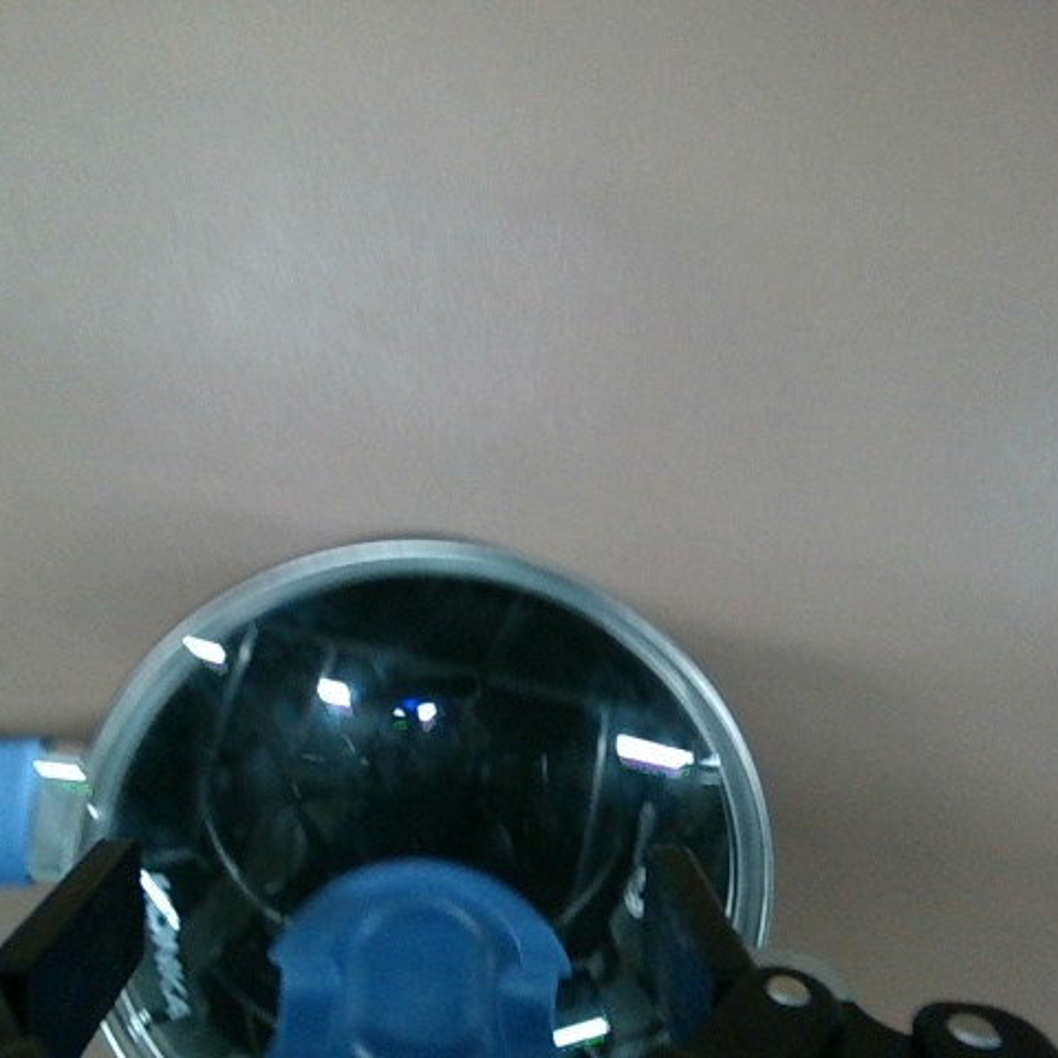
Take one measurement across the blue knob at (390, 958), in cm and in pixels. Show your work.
Real size ≈ 6.0 cm
Opposite edges: (272, 958), (567, 958)
Size in the image = 567 - 272 = 295 px
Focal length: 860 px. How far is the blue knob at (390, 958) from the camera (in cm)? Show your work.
Depth = focal length · real size / size in the image = 860 · 6.0 / 295 = 17.5 cm
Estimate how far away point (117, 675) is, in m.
0.289
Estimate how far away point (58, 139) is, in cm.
27.0
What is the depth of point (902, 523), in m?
0.290
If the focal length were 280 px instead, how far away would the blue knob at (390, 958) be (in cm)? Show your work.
Depth = focal length · real size / size in the image = 280 · 6.0 / 295 = 5.7 cm
